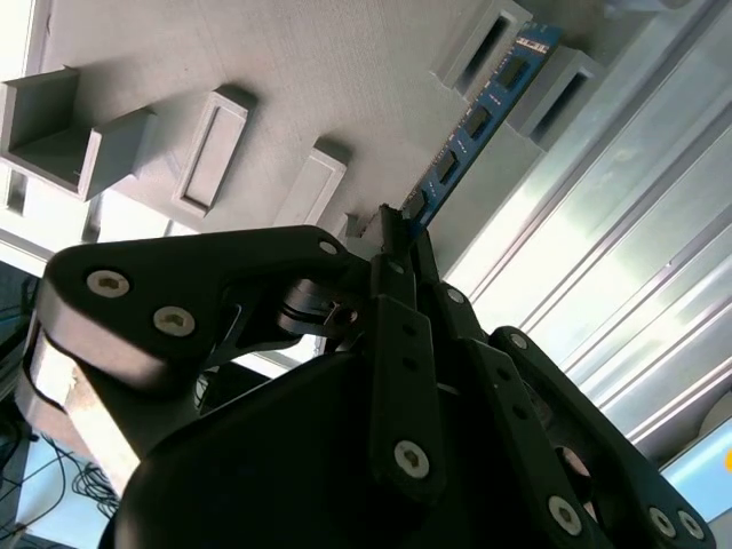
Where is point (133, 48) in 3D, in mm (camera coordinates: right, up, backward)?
(-97, 94, -189)

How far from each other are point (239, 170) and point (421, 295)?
0.407 ft

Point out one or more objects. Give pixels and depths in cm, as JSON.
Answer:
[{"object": "grey holder tray", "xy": [213, 153], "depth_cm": 20.0}]

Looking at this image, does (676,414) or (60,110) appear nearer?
(60,110)

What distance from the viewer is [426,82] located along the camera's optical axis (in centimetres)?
19.0

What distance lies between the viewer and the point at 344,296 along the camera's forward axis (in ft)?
0.367

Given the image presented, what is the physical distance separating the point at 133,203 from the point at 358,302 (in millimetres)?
173

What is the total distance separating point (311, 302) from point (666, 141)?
0.610ft

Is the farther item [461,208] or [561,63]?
[461,208]

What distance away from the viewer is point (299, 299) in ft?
0.369

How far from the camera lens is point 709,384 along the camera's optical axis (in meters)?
0.271

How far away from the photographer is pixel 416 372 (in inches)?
3.32

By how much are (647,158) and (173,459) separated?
228 millimetres

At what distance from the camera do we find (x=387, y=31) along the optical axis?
181 millimetres

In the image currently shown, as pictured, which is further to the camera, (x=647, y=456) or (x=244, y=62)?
(x=647, y=456)

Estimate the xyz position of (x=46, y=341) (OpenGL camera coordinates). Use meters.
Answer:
(-0.053, -0.012, -0.074)

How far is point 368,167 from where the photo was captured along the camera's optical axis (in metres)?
0.211

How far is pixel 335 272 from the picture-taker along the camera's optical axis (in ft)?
0.372
